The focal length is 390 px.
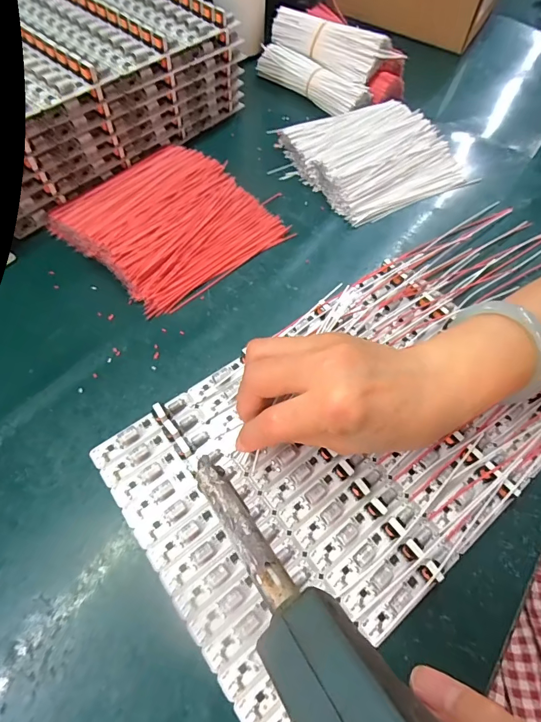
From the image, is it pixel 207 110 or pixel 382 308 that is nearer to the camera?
pixel 382 308

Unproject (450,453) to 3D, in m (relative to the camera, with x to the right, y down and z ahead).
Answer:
(0.121, 0.062, 0.264)

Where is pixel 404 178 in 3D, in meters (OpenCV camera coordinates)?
(0.137, -0.186, 0.400)

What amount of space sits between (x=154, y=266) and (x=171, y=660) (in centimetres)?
26.4

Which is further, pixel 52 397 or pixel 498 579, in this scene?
pixel 52 397

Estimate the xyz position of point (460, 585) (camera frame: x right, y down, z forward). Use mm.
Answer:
(114, 134, 235)

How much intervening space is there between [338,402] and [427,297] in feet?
0.587

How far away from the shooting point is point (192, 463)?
260 millimetres

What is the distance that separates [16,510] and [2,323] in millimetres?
143

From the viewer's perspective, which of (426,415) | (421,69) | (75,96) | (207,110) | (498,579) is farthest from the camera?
(421,69)

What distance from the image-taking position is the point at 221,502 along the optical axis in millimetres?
177

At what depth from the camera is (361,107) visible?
1.428 feet

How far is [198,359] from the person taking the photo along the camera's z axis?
0.980ft

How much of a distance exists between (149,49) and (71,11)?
0.085m

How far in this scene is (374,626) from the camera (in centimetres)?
22.2

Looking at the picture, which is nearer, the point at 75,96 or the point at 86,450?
the point at 86,450

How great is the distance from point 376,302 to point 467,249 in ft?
0.387

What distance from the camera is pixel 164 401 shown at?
0.919 feet

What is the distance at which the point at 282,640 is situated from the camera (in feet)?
0.396

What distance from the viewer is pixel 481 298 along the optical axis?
34.0 cm

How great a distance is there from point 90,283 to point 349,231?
239mm

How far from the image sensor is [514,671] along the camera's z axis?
271 millimetres

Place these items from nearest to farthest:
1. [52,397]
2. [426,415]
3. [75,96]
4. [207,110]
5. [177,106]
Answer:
1. [426,415]
2. [52,397]
3. [75,96]
4. [177,106]
5. [207,110]
